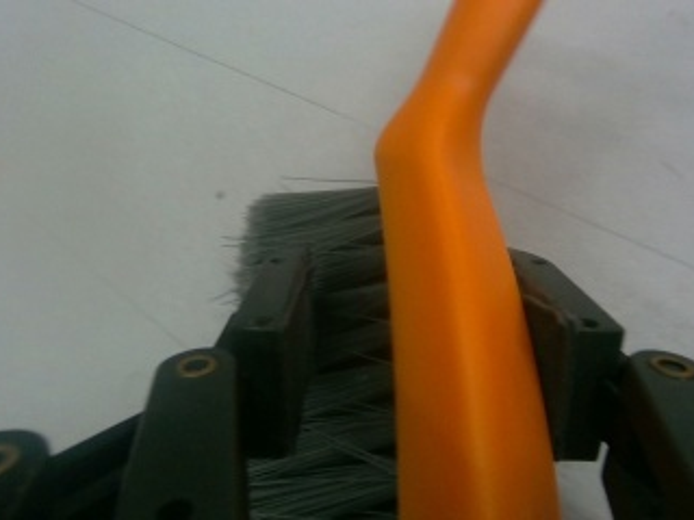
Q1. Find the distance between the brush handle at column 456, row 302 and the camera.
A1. It's 7.9 centimetres away.

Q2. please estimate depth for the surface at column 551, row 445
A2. Close to 7.3 centimetres.

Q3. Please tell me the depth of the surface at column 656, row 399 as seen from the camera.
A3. 5.9 centimetres from the camera.

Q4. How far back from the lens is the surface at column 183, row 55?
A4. Its depth is about 20.0 centimetres.

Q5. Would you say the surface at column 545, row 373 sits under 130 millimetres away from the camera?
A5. Yes

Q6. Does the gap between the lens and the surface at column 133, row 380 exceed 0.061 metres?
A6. Yes

